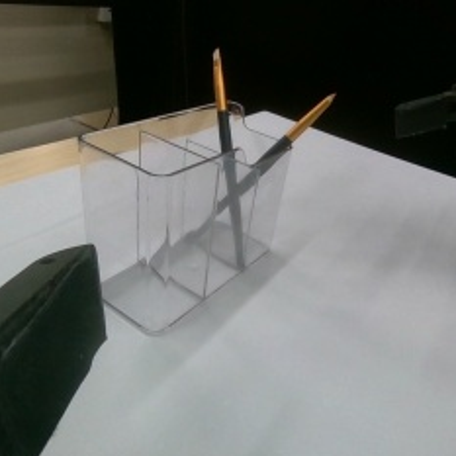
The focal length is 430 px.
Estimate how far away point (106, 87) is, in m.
1.75
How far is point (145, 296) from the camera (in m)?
0.23
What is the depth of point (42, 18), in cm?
142.0
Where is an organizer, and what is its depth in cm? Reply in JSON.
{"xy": [182, 198], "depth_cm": 20.5}
